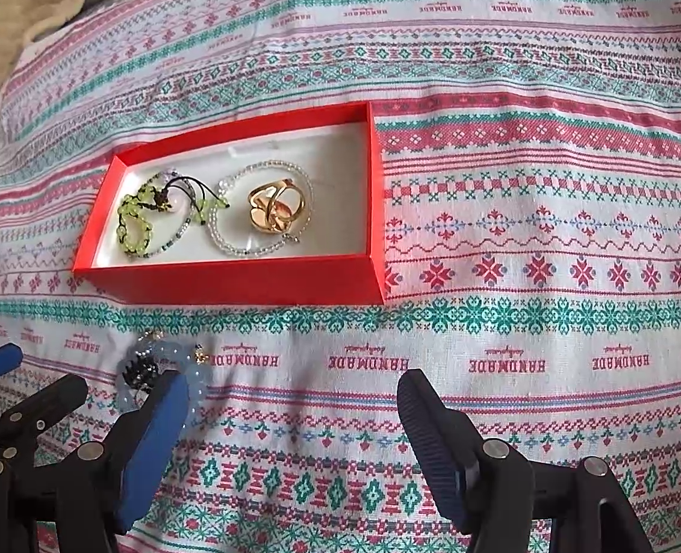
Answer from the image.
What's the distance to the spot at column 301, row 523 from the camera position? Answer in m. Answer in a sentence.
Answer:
The distance from the camera to the spot at column 301, row 523 is 0.149 m.
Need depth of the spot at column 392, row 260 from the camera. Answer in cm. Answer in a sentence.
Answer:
The spot at column 392, row 260 is at a depth of 20.6 cm.
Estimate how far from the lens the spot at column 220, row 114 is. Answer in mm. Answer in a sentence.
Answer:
In camera coordinates, the spot at column 220, row 114 has a depth of 270 mm.
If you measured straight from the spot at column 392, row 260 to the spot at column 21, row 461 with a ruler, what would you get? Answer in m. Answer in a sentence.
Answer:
The Euclidean distance from the spot at column 392, row 260 to the spot at column 21, row 461 measures 0.212 m.
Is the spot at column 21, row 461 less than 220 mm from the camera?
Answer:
yes
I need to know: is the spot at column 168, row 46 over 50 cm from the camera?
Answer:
no
